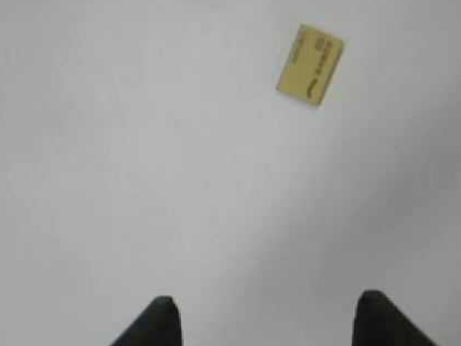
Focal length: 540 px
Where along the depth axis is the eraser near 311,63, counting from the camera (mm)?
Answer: roughly 246 mm
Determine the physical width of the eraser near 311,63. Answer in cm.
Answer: roughly 2.2 cm
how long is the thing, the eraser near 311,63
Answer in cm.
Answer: roughly 3.2 cm
